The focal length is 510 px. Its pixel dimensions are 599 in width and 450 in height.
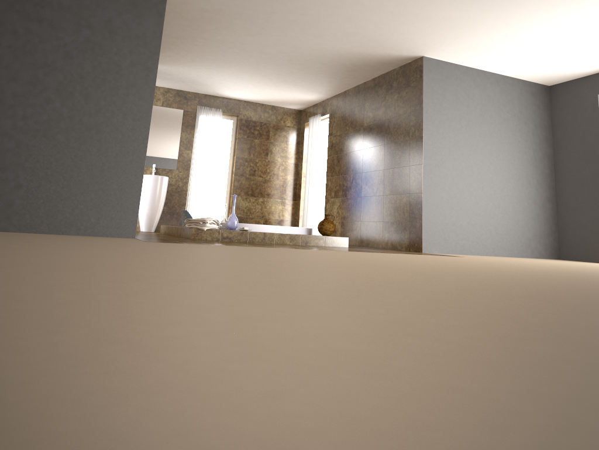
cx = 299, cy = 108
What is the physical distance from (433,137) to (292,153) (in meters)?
3.84

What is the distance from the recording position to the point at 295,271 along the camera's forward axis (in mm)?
2083

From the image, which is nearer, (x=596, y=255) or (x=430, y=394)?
(x=430, y=394)

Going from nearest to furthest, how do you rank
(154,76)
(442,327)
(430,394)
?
(430,394) < (442,327) < (154,76)

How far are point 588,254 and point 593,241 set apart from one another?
0.19 metres

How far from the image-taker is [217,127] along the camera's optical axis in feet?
30.4

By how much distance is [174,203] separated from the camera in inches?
342

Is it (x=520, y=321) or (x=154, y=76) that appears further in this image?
(x=154, y=76)

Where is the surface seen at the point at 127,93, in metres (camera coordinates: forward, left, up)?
(4.99, 1.70, 0.15)

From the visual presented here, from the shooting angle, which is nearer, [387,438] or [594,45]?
[387,438]

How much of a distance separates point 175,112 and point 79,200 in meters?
4.43

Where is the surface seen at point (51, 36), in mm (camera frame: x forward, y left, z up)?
(4800, 2358, 682)

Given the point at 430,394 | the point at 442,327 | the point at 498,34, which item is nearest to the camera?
the point at 430,394

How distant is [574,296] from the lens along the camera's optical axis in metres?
1.75

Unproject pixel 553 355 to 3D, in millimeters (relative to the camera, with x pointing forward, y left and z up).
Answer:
(781, -392, -381)

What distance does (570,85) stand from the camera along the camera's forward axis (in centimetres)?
725

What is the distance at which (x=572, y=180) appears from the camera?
6.99 m

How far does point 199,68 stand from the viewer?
7.79 meters

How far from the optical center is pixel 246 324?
870mm

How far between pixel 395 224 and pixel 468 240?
933mm

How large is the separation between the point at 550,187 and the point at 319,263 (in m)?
5.67

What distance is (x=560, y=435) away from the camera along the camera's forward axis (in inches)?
17.7

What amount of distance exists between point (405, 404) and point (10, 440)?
351mm
